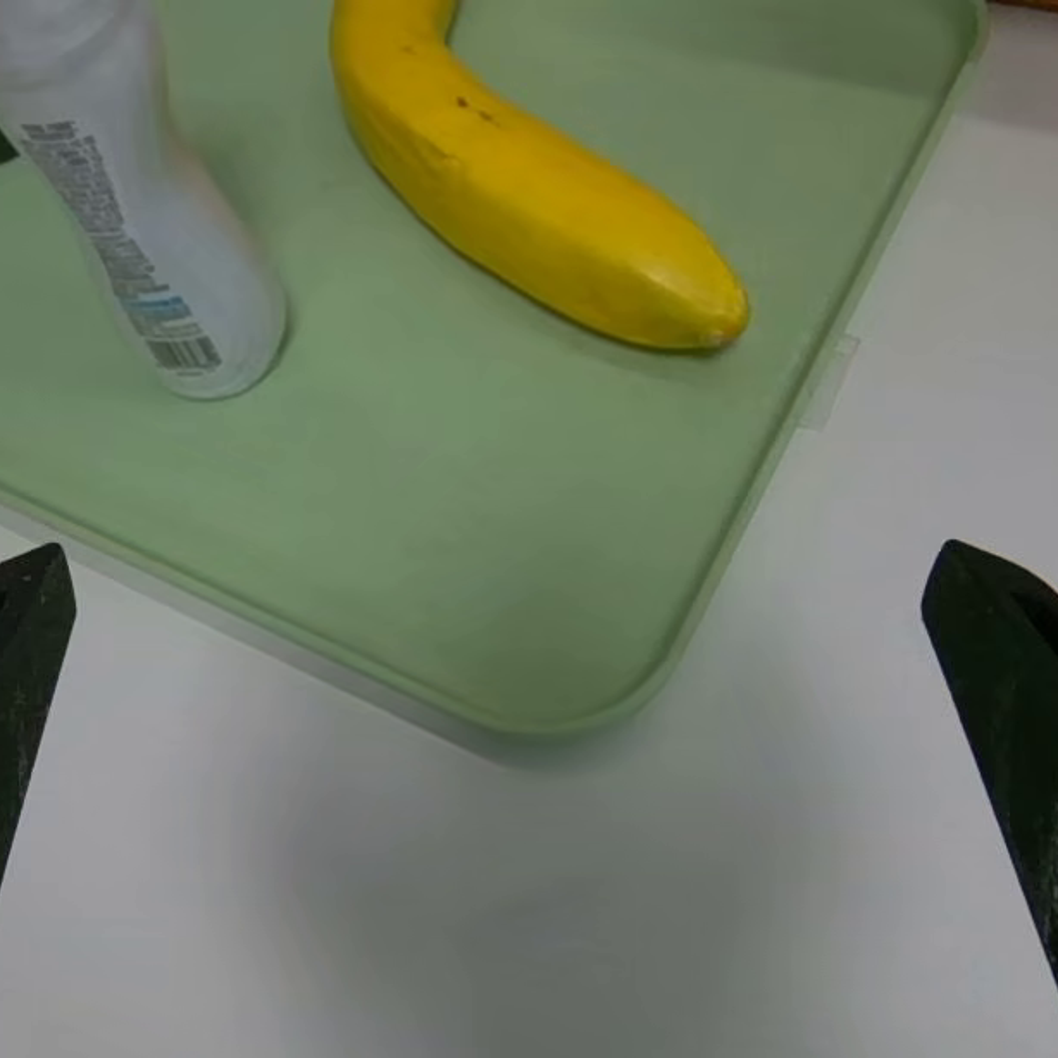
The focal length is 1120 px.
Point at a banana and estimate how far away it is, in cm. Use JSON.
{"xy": [576, 235], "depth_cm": 27.8}
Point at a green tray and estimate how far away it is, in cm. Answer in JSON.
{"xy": [454, 505], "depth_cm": 29.0}
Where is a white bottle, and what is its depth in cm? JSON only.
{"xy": [64, 62], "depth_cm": 22.3}
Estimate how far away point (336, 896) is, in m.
0.256
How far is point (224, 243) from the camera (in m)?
0.283
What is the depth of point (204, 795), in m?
0.274
